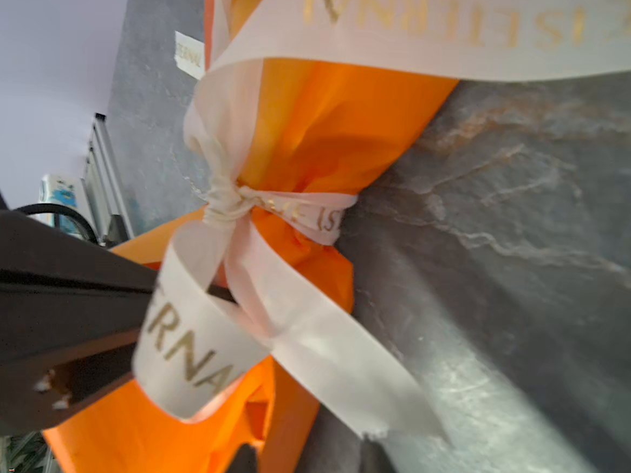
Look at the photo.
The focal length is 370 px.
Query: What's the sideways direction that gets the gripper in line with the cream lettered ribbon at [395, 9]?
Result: right
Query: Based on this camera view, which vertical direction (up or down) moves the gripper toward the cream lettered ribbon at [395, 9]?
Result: up
